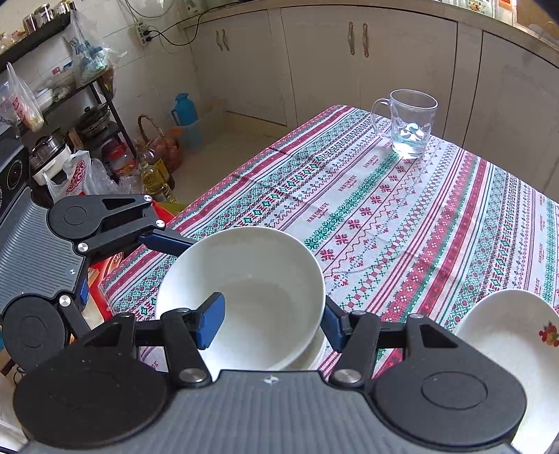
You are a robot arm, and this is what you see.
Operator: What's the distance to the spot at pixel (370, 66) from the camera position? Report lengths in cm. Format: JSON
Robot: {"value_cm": 83.9}
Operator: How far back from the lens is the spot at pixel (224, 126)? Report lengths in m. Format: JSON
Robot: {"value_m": 1.696}
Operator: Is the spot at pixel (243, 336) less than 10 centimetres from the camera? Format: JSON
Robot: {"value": false}
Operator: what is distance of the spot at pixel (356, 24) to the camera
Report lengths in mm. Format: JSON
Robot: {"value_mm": 736}
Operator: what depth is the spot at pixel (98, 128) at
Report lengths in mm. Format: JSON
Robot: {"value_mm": 1118}
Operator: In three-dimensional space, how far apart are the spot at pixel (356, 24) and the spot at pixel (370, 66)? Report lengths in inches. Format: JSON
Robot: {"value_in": 7.2}
